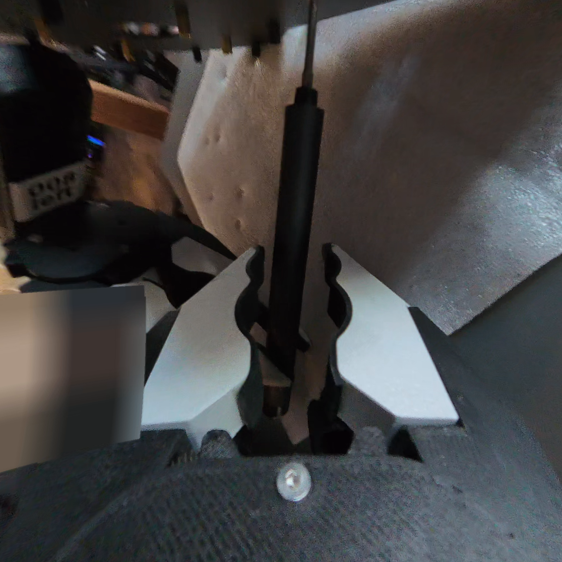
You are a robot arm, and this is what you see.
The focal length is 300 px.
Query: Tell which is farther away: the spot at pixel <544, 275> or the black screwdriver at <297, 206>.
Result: The black screwdriver at <297, 206>.
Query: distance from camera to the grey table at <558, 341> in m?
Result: 0.086 meters.
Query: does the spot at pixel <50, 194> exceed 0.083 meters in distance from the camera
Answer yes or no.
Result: Yes.
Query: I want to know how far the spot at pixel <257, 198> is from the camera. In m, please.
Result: 0.210 meters.
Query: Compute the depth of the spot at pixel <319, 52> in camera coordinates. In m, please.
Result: 0.162 meters.
